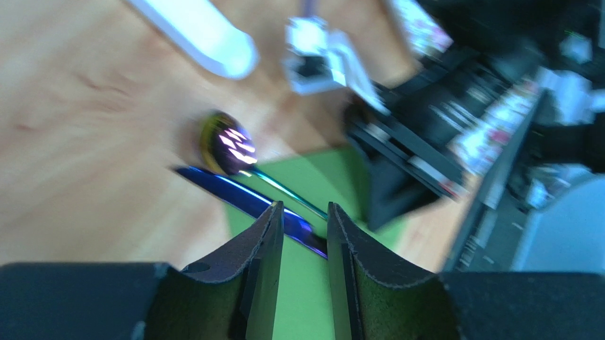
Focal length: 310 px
fingertips to the blue-purple stick at (241, 199) along approach axis: 5.1cm
the blue-purple stick at (241, 199) left or right of hand: Left
